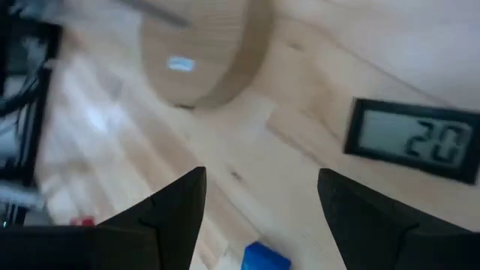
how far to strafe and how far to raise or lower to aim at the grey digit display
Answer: 8.7 centimetres to the right, 0.9 centimetres up
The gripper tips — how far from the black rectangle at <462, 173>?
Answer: 10.0 centimetres
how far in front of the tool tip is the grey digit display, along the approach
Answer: 2.4 centimetres
